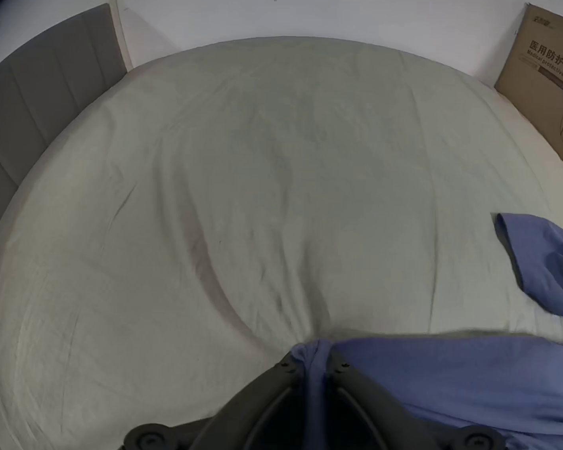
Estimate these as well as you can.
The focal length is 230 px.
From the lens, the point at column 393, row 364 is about 98 mm away.
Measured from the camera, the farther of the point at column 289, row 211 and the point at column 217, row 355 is the point at column 289, row 211.
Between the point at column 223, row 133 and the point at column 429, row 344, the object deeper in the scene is the point at column 223, row 133.
